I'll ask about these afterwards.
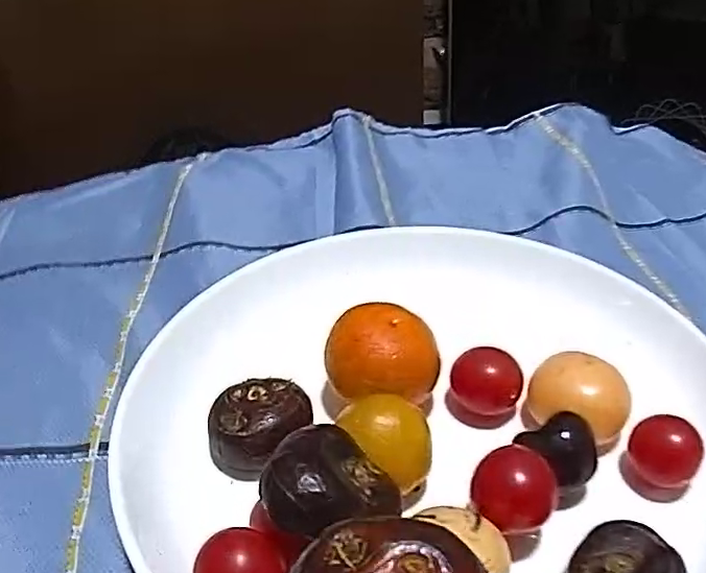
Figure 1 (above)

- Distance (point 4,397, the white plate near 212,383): 5 inches
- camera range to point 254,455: 9 inches
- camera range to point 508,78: 45 inches
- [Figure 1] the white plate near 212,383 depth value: 11 inches
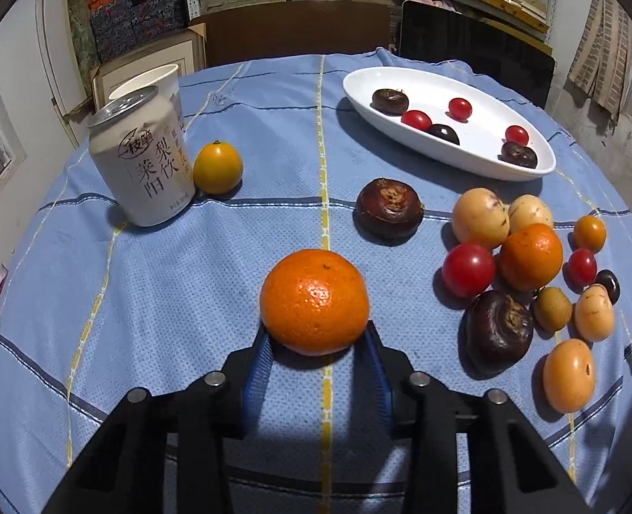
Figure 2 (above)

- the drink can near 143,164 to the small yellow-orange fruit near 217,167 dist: 2 inches
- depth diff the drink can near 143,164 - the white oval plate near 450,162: -2 inches
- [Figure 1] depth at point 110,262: 16 inches
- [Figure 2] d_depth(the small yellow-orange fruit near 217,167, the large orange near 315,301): 3 inches
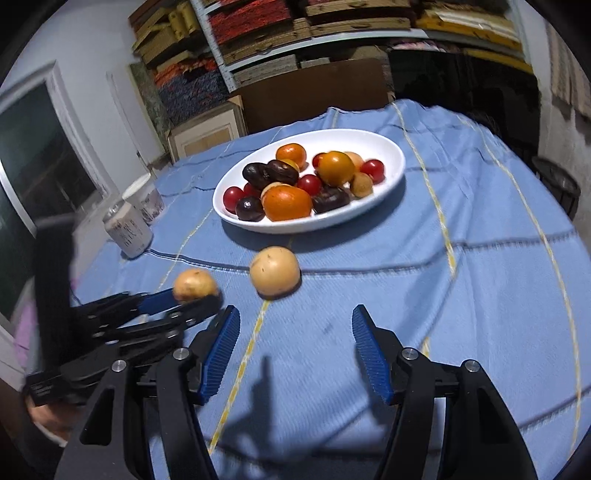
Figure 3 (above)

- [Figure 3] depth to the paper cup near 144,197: 14 inches
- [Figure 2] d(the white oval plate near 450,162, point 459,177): 1 inch
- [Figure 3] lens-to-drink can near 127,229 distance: 11 inches
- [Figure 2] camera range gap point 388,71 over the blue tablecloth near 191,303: 6 inches
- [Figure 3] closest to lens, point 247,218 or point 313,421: Point 313,421
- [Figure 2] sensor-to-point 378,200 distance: 6 inches
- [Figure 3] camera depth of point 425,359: 3 inches
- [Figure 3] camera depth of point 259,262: 7 inches
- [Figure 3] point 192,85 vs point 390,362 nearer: Point 390,362
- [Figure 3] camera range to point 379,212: 9 inches
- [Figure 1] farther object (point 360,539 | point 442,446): Point 442,446
